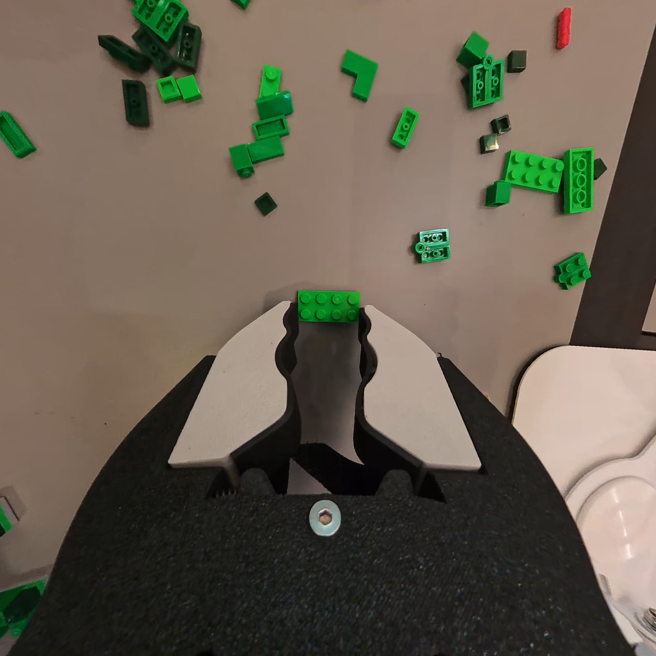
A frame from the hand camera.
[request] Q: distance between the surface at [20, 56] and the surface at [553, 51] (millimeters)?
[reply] About 247 millimeters.
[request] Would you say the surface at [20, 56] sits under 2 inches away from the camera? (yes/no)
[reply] No.
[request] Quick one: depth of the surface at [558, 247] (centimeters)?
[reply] About 15.8 centimeters.
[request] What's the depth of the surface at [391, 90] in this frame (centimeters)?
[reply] About 13.5 centimeters.
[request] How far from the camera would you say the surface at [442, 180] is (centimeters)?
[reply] About 14.5 centimeters.
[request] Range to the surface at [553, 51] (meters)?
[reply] About 0.141 meters.
